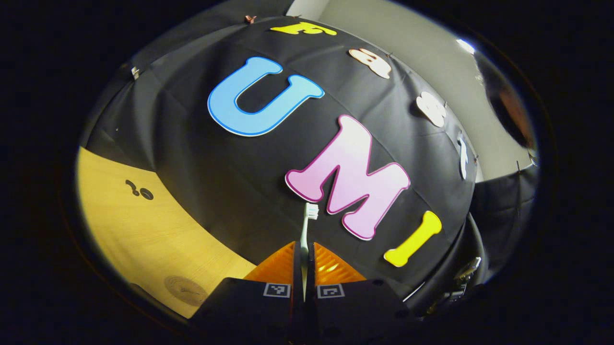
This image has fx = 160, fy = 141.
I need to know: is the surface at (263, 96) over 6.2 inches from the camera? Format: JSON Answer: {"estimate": true}
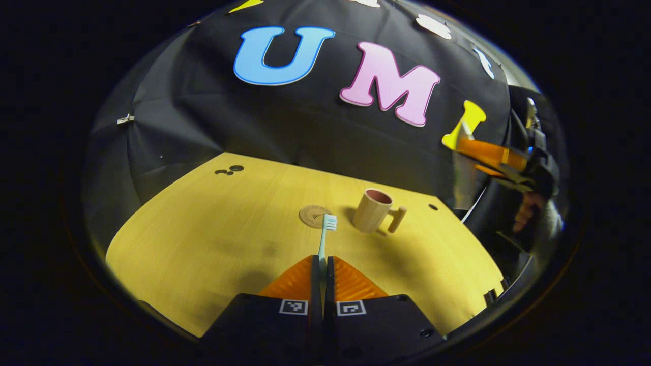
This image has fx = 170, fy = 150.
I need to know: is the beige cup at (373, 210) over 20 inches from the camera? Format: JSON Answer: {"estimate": false}
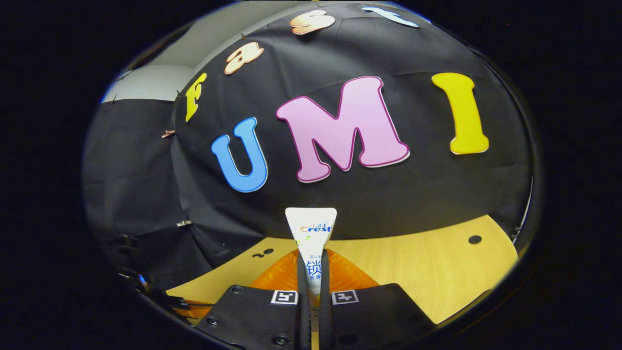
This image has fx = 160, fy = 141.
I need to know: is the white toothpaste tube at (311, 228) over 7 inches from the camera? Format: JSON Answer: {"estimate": false}
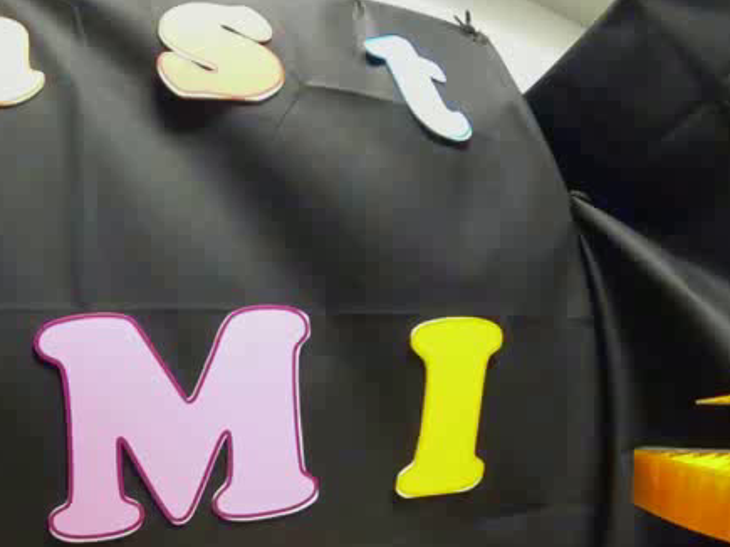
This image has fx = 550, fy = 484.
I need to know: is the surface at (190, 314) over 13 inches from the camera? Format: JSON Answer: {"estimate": true}
